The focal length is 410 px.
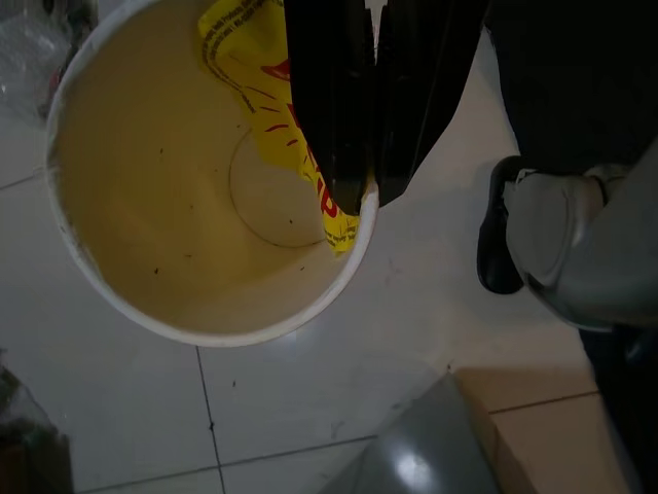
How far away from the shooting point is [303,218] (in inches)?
6.95

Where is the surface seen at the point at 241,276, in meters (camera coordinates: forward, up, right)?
(0.152, -0.008, -0.033)

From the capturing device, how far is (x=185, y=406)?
2.163 ft

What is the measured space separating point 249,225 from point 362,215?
99 mm

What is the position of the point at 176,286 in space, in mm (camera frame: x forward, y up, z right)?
(124, -10, -47)

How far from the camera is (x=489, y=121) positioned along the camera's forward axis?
0.574 metres

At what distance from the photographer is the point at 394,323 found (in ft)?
1.966

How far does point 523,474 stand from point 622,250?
1.398 ft

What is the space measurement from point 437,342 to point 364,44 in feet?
1.848

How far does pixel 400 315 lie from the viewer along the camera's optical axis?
0.598m

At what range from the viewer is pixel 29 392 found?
0.694 m

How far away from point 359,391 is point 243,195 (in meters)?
0.489

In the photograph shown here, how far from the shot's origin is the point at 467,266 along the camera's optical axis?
23.10 inches

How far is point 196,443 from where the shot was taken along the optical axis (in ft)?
2.138

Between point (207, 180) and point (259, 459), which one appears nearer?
point (207, 180)

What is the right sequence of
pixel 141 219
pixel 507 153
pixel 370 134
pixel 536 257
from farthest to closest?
pixel 507 153
pixel 536 257
pixel 141 219
pixel 370 134

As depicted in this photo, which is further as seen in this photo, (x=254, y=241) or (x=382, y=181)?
(x=254, y=241)

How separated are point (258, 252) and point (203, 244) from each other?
3.0 centimetres

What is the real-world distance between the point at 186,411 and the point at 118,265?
0.627 metres

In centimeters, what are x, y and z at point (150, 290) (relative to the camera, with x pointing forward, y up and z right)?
(11.3, -1.0, -5.0)

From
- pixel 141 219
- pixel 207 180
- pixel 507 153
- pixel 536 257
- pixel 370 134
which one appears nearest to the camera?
pixel 370 134

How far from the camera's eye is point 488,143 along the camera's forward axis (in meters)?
0.575

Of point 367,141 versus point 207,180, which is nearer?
point 367,141
